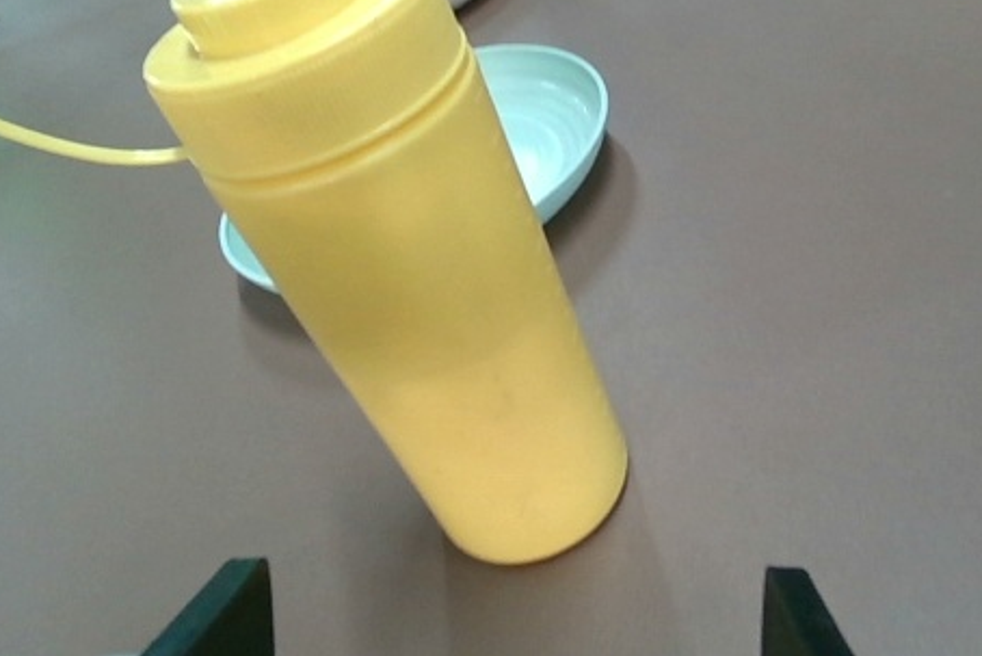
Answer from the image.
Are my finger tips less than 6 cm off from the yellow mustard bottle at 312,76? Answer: nope
